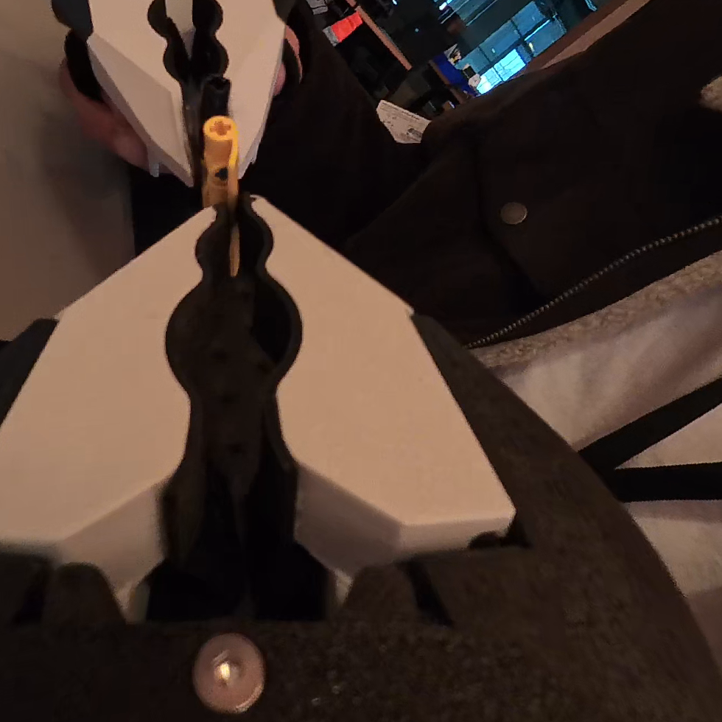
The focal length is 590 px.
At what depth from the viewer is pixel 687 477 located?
0.978ft

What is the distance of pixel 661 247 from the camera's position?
307 mm

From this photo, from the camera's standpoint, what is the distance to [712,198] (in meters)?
0.32

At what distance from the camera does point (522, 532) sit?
7.4cm

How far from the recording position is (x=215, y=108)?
0.466ft

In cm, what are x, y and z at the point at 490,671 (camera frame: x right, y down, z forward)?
(0.9, 2.5, 5.8)

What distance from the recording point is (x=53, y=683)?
5.0cm

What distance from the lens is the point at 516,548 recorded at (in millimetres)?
73

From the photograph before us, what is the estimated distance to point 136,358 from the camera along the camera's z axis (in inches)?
3.29

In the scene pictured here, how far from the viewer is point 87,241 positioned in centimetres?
24.7
